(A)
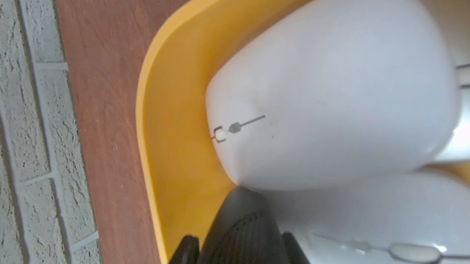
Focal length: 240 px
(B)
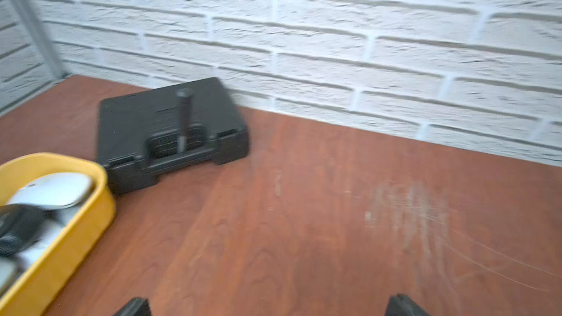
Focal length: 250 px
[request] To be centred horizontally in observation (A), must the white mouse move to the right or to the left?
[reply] Left
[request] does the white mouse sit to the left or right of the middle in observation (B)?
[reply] Left
